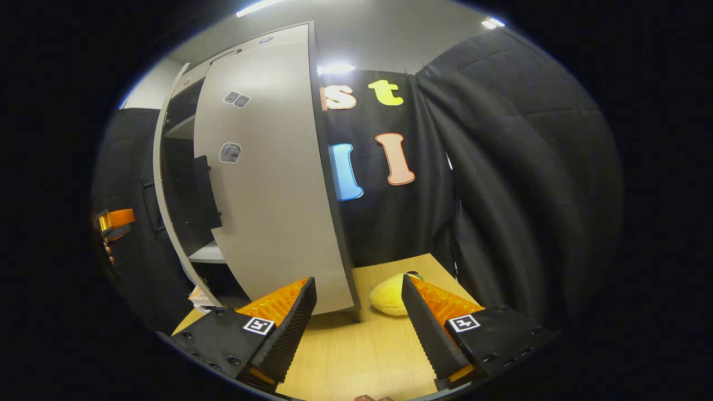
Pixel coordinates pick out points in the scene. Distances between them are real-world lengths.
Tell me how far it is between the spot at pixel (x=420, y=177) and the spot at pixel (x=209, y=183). Roughly 90.1 centimetres.
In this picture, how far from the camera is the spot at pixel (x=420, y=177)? Its depth is about 89.0 centimetres.
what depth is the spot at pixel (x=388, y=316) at Its depth is about 46.6 centimetres.
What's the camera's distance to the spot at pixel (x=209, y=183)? Looks like 21.9 centimetres.
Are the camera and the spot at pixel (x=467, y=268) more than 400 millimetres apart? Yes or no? Yes
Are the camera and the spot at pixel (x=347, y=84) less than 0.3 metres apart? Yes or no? No
